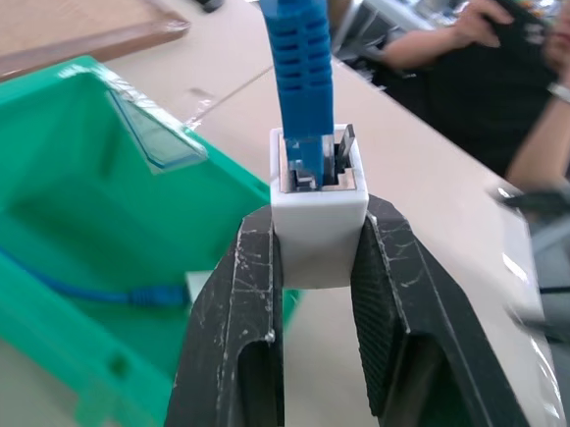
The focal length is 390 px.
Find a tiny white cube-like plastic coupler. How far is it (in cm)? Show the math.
Pixel: (319, 223)
Endpoints: (272, 208), (366, 208)
Size in pixels = 366 - 272 = 94 px
Physical size ≈ 1.8 cm
Depth = focal length × physical size / size in pixels = 390 × 1.8 / 94 = 7.5 cm
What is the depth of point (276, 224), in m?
0.077
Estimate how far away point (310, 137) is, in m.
0.071
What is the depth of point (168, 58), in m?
0.406
